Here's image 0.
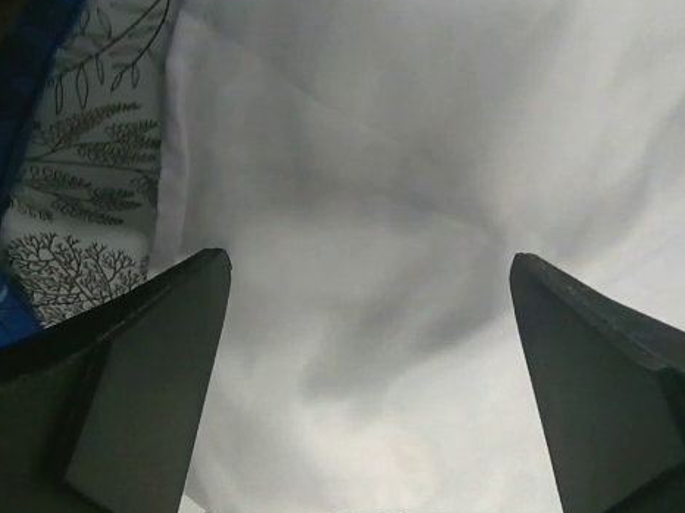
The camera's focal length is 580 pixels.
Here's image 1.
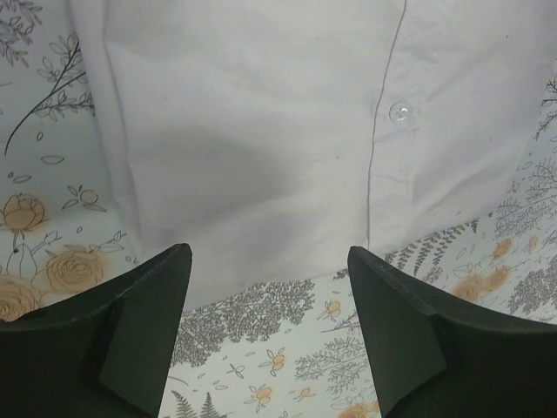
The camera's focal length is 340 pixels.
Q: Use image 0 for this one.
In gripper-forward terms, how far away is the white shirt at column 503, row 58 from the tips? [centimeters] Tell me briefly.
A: Around 3.1 centimeters to go.
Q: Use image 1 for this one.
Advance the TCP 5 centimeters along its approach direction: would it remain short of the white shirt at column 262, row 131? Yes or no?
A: yes
